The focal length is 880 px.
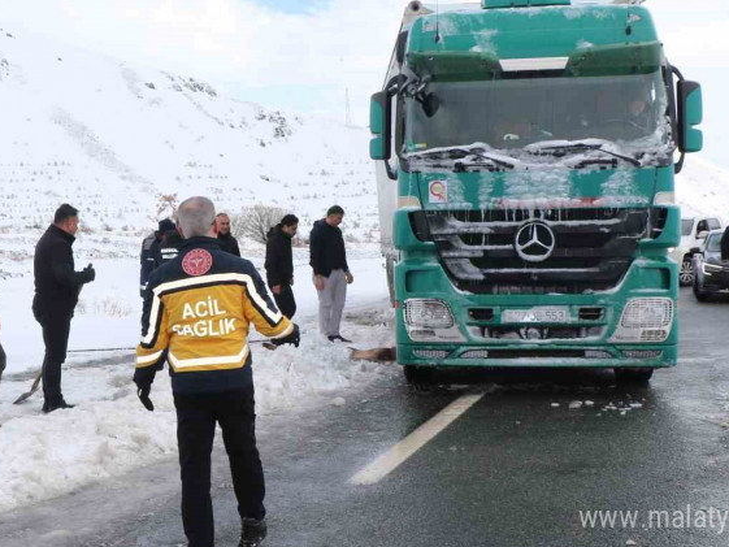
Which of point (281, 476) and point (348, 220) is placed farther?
point (348, 220)

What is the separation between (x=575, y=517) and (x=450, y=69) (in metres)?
4.57

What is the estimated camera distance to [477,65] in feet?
26.2

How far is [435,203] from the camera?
7690 mm

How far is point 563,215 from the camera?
7.58 metres

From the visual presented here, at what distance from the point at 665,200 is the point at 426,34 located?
2.62 meters

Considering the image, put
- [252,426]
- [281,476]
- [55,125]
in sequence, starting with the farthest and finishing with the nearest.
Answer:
[55,125], [281,476], [252,426]

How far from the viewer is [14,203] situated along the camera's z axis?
50.6 meters

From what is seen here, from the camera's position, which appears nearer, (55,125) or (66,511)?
(66,511)

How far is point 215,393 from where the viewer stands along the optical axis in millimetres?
4204

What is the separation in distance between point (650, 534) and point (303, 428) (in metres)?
3.32

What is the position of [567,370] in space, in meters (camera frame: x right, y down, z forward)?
(2.22, 1.07, 9.68)

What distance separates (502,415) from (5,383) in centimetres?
554

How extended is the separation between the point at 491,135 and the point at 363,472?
11.4 ft

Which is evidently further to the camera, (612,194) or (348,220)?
(348,220)

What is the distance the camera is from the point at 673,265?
7.66 metres

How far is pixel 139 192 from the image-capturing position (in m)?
60.7

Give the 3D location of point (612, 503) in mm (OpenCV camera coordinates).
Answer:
(1386, 1285, 4946)

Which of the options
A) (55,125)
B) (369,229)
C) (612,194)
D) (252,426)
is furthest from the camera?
(55,125)

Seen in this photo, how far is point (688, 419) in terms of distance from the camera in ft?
23.2

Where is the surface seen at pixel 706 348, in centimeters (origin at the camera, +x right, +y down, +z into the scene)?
(430, 95, 1117)

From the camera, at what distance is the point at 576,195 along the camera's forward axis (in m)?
7.54

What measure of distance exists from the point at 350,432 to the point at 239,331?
9.44 ft
